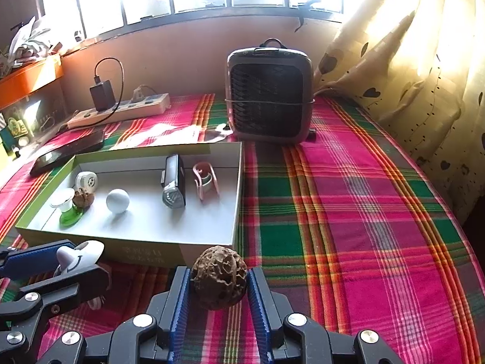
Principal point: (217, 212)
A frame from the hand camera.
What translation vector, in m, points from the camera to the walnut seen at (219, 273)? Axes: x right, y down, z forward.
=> (0.001, 0.027, 0.108)
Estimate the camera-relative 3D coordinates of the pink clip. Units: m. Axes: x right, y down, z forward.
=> (-0.014, -0.046, 0.270)
